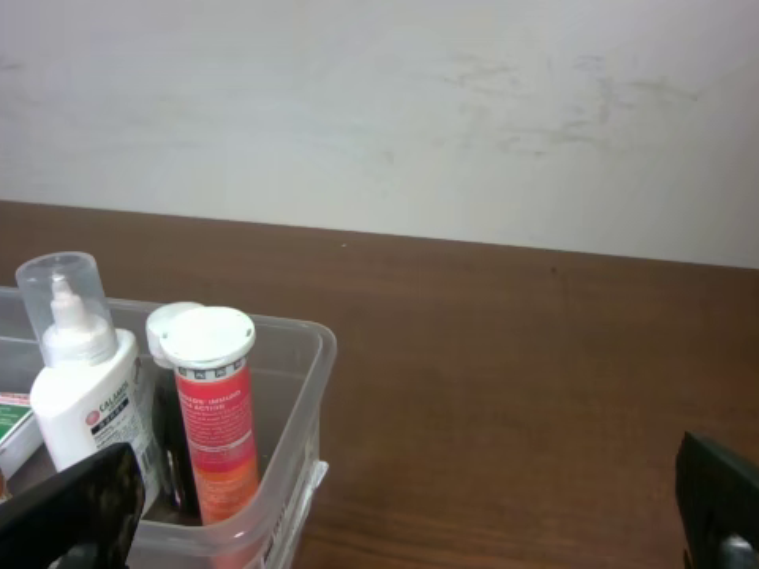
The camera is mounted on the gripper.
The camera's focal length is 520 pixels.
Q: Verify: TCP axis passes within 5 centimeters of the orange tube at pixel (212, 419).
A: No.
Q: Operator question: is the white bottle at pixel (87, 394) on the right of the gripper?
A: No.
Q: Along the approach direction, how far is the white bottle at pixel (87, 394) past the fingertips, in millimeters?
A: Roughly 112 millimeters.
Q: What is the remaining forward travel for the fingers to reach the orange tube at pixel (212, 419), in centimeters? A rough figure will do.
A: Around 8 centimeters to go.
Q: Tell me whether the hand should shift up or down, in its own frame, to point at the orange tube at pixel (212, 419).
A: Move the gripper down.
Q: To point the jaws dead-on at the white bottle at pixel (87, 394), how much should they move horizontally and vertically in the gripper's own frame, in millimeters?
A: It's 134 millimeters left and 67 millimeters down.
